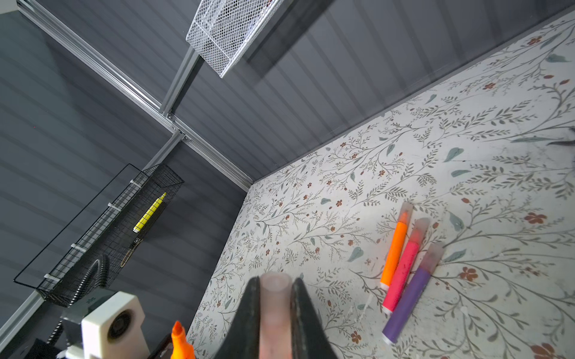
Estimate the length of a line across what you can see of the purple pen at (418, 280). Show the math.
True size ≈ 13.9 cm
Edges: (386, 342), (439, 242)
Apparent size = sqrt((439 - 386)^2 + (342 - 242)^2) = 113 px
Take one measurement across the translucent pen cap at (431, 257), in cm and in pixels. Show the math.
True size ≈ 4.4 cm
Edges: (425, 270), (440, 241)
Apparent size = sqrt((440 - 425)^2 + (270 - 241)^2) = 33 px
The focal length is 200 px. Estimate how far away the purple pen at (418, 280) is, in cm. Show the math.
Depth = focal length * true size / apparent size = 200 * 13.9 / 113 = 24.6 cm
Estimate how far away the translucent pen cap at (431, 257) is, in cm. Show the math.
Depth = focal length * true size / apparent size = 200 * 4.4 / 33 = 26.7 cm
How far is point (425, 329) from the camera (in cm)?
23.6
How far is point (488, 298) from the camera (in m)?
0.215
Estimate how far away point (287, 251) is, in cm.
49.5
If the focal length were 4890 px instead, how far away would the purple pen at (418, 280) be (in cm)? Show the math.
Depth = focal length * true size / apparent size = 4890 * 13.9 / 113 = 601.5 cm
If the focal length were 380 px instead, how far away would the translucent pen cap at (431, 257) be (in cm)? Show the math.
Depth = focal length * true size / apparent size = 380 * 4.4 / 33 = 50.7 cm
